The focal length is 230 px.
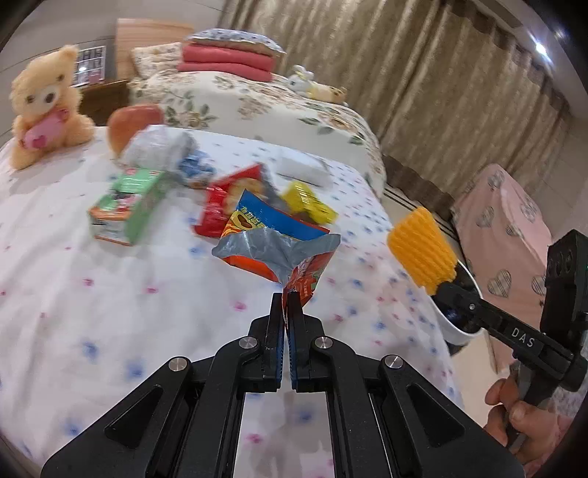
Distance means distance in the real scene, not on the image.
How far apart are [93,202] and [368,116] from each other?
1.991m

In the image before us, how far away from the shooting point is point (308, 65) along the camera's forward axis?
151.5 cm

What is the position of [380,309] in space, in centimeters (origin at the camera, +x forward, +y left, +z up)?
(20.1, -9.6, -6.6)

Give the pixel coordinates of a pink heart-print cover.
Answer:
(511, 235)

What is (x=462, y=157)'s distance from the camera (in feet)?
4.797

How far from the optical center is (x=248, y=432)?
0.100 m

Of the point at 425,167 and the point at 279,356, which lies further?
the point at 425,167

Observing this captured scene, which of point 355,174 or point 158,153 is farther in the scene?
point 355,174

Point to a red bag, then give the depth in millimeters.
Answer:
[224,206], 199 millimeters

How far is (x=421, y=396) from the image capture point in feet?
0.158

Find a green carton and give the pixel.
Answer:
[129,206]

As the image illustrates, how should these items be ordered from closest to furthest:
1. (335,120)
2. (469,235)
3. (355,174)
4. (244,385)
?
(244,385) → (355,174) → (335,120) → (469,235)

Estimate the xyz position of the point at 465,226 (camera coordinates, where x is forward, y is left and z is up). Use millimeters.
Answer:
(1475, -1561, 130)

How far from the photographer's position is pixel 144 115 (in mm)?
224

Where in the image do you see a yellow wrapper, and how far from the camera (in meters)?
(309, 202), 0.215 meters

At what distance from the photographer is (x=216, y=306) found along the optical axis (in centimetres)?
15.9

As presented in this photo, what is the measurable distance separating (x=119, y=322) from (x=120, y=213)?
8.9cm

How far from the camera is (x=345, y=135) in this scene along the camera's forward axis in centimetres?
80.3

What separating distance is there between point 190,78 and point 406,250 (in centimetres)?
122.4

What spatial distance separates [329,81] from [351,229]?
187.8cm

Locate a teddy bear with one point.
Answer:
[44,107]

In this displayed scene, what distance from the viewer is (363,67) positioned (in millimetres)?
1376
